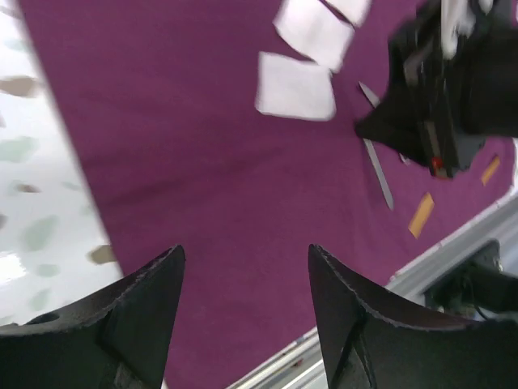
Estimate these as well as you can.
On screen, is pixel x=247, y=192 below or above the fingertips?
above

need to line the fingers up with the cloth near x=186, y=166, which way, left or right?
left

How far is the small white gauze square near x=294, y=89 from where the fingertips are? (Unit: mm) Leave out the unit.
176

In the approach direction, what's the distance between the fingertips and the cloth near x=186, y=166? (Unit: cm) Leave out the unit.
9.3

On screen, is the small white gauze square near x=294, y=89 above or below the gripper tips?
above

